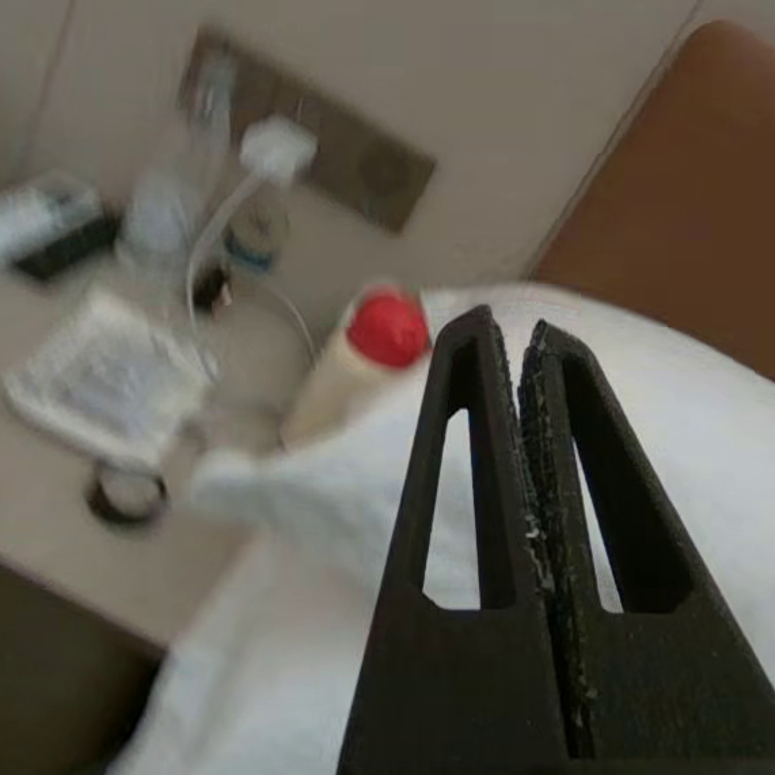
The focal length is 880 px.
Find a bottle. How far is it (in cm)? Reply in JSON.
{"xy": [182, 175], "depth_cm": 92.5}
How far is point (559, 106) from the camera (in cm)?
87.9
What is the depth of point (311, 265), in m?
1.004
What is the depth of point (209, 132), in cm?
91.4
